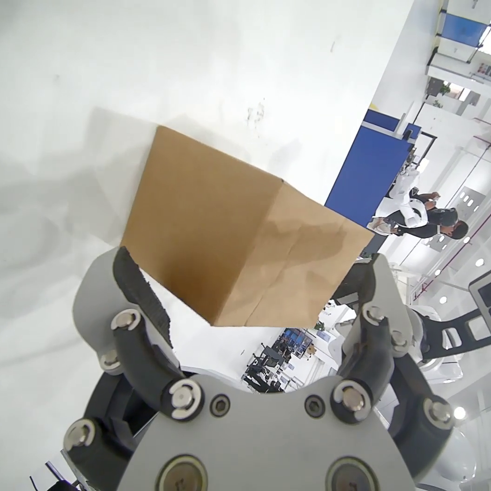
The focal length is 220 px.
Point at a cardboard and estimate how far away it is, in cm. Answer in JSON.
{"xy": [241, 246], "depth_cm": 10.5}
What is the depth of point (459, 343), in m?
0.222
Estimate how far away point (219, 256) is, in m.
0.109
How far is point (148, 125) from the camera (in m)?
0.113
